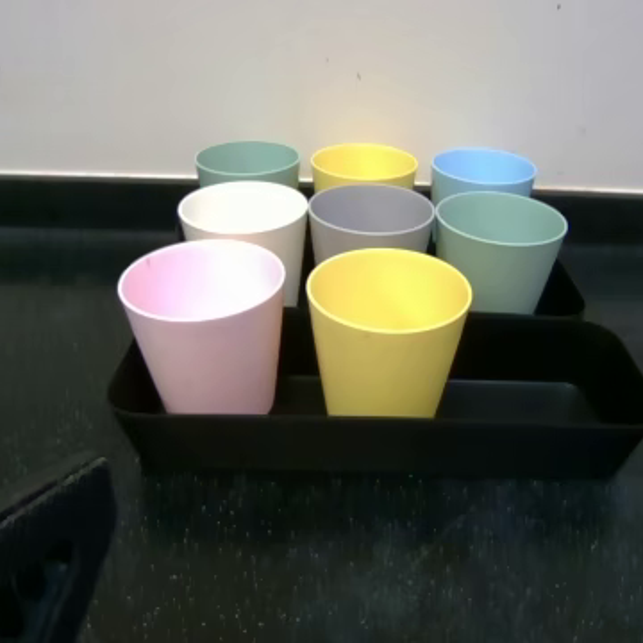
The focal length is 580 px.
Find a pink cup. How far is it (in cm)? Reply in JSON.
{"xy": [202, 329], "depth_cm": 24.5}
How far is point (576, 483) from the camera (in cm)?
28.2
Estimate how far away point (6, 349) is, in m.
0.353
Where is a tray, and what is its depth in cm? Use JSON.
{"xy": [390, 440], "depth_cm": 26.5}
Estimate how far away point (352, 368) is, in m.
0.255
